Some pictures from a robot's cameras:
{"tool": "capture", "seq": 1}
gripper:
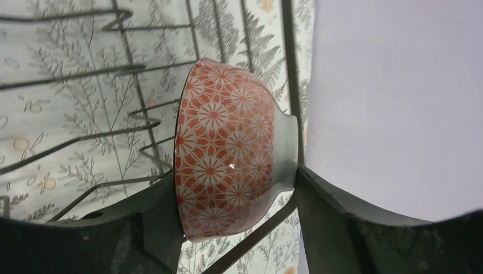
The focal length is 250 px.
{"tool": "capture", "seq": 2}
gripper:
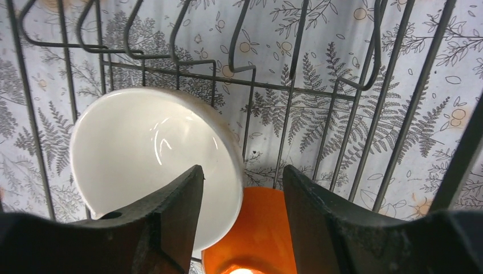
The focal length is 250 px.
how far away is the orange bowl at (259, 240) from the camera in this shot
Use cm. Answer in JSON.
{"result_cm": 17.5}
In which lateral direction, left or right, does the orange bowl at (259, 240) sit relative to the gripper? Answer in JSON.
{"result": "right"}
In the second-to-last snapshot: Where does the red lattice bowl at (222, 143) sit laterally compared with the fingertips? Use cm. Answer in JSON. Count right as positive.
{"right_cm": -0.8}
